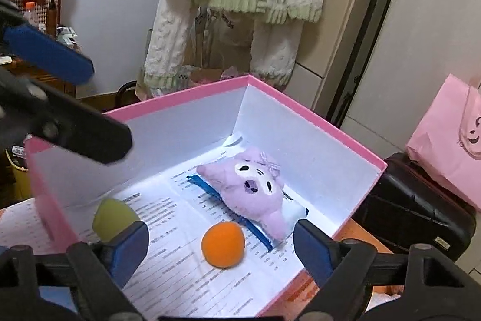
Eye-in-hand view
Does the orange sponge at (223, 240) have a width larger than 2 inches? no
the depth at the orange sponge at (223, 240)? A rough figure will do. approximately 11 inches
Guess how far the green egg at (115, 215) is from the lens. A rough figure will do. approximately 11 inches
